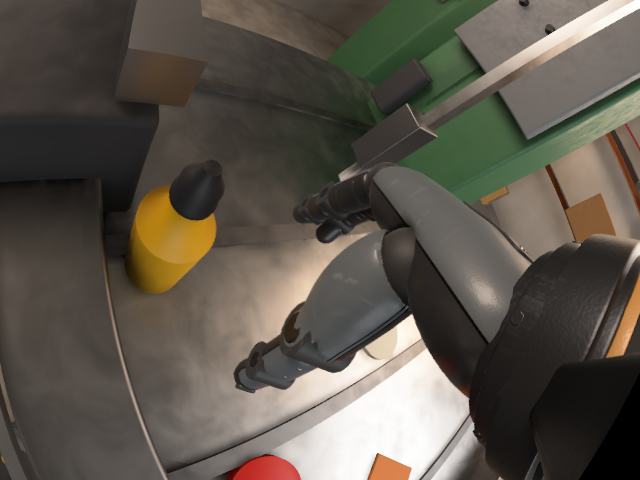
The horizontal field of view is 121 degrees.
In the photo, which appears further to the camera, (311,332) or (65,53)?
(65,53)

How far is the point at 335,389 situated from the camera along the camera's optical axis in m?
0.400

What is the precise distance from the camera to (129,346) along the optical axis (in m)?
0.254

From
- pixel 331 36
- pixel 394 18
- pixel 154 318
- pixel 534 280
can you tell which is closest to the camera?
pixel 534 280

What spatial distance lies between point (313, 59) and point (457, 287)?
853 millimetres

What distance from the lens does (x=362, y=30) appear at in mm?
2458

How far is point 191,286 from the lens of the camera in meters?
0.327

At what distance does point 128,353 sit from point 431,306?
30.5 centimetres

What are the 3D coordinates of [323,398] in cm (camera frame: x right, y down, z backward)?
(0.5, 22.1, -38.1)

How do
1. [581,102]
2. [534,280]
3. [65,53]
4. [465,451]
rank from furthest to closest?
[465,451] > [581,102] > [65,53] > [534,280]

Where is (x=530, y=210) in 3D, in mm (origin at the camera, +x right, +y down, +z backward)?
(2162, -303, -2573)

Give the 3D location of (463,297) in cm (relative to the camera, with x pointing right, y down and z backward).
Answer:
(3.2, 1.3, -6.1)

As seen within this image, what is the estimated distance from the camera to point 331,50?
314.8 centimetres

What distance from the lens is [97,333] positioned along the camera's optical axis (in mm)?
180

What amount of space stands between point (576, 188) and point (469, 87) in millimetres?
2937

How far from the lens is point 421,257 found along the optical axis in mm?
76

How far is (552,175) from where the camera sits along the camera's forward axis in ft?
6.821

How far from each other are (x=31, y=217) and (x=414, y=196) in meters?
0.277

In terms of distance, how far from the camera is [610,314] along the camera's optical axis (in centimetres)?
3.2

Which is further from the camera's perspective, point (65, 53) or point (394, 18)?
point (394, 18)

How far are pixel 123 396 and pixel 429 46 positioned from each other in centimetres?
304.2

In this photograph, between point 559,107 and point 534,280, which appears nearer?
point 534,280

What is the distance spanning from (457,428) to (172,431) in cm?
61.7
